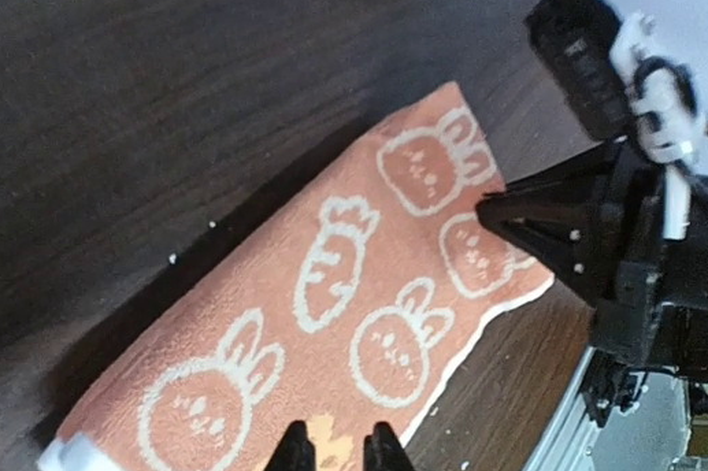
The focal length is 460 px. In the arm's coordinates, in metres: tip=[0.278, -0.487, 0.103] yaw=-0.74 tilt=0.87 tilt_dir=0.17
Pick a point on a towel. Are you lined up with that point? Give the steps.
Towel: pixel (337, 322)
Where the gripper would land if it went straight down: (214, 385)
Gap right in the image ≈ 0.056 m
Gap up in the image ≈ 0.023 m
Image right, in the arm's axes = (cos(yaw), sin(yaw)) = (cos(-0.74), sin(-0.74)) = (0.738, -0.674)
Image up, in the arm's axes = (-sin(yaw), cos(yaw)) = (0.674, 0.738)
Move = gap right · image right + gap up · image up = 0.056 · (0.738, -0.674) + 0.023 · (0.674, 0.738) = (0.057, -0.021) m
New position = tip + move = (0.278, -0.487) + (0.057, -0.021) = (0.335, -0.508) m
Distance to move = √(0.057² + (-0.021)²) = 0.061 m
Lined up (within 0.02 m)? 0.061 ≥ 0.02, so no
